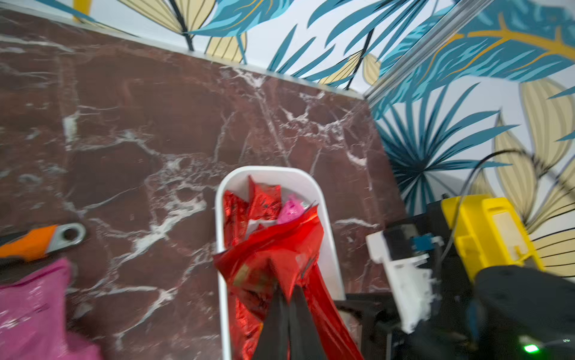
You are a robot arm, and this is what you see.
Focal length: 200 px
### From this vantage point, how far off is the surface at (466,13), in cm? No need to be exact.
About 45 cm

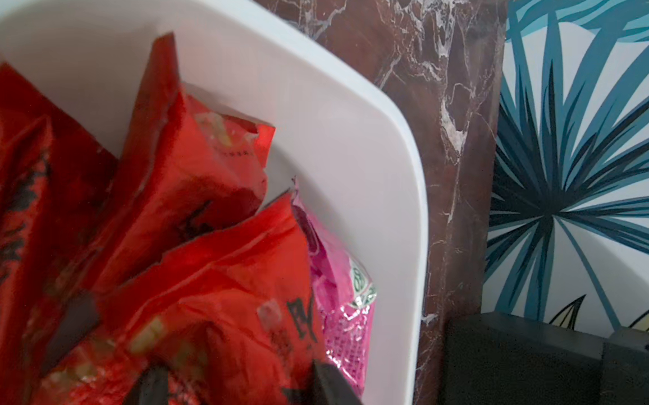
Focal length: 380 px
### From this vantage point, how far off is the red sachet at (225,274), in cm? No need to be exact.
About 8 cm

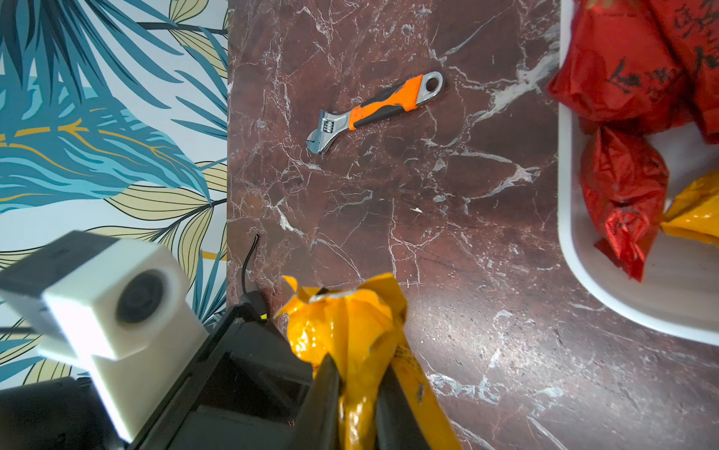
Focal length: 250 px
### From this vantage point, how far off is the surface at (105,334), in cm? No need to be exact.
About 9 cm

